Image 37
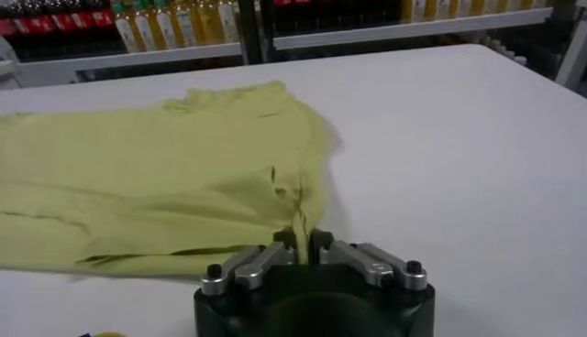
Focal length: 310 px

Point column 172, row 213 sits 10.5 inches from the camera.
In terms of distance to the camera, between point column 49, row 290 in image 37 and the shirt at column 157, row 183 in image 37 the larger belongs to the shirt at column 157, row 183 in image 37.
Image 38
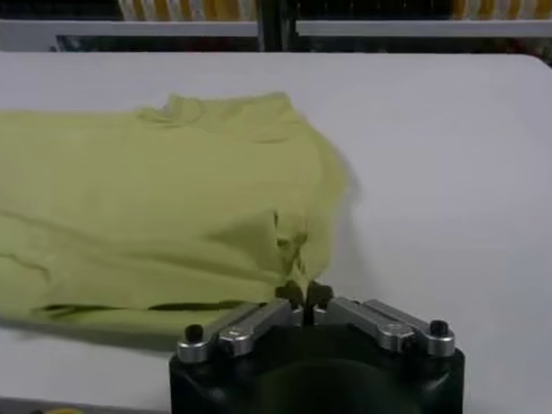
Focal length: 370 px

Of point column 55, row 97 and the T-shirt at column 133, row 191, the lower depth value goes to the T-shirt at column 133, row 191.
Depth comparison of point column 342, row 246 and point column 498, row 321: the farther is point column 342, row 246.
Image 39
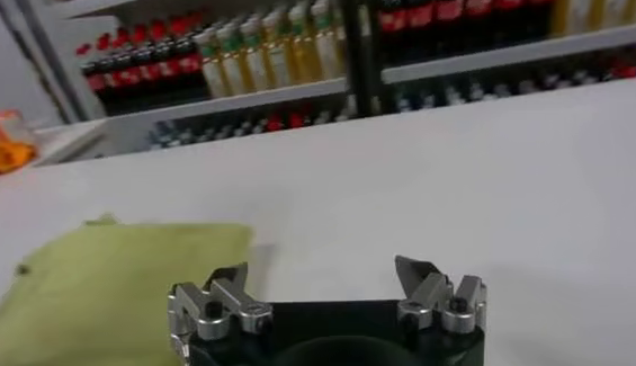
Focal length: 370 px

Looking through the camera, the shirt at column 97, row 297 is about 13.7 inches away.
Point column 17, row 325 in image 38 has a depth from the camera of 10.0 inches.
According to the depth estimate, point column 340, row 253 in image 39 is 13.8 inches from the camera.
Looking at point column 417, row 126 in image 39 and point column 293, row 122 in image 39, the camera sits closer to point column 417, row 126 in image 39.
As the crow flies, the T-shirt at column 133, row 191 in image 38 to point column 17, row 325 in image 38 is 5.4 inches.
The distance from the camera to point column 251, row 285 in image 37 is 6.0 inches.
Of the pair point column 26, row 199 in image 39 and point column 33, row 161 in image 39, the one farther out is point column 33, row 161 in image 39.
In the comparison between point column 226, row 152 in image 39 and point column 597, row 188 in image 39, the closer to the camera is point column 597, row 188 in image 39.
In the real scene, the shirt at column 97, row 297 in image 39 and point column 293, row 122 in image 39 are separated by 36.0 inches, point to point.
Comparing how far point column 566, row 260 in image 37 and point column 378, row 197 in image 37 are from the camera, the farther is point column 378, row 197 in image 37.
